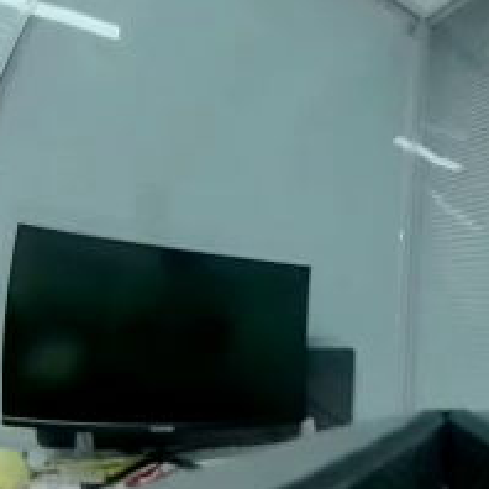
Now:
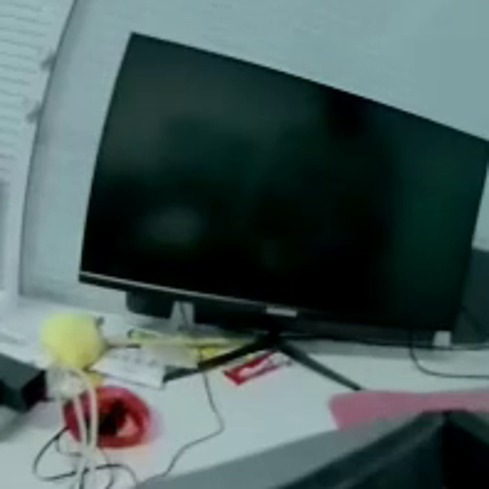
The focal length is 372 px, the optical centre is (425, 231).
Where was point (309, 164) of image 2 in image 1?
[167, 311]
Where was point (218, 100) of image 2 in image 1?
[92, 272]
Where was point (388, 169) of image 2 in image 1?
[228, 304]
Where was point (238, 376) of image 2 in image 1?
[138, 484]
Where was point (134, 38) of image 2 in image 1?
[22, 225]
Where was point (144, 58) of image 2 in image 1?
[32, 244]
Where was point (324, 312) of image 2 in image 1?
[198, 423]
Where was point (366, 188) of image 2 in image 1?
[213, 322]
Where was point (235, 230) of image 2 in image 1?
[118, 370]
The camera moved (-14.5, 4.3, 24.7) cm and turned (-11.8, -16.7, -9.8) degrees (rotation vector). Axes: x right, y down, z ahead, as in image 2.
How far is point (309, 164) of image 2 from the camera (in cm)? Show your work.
Match in image 1: (167, 311)
Lens distortion: too large to triangulate
Estimated depth ≈ 57.9 cm
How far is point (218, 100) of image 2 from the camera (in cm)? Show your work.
Match in image 1: (92, 272)
Lens distortion: too large to triangulate
Estimated depth ≈ 50.9 cm
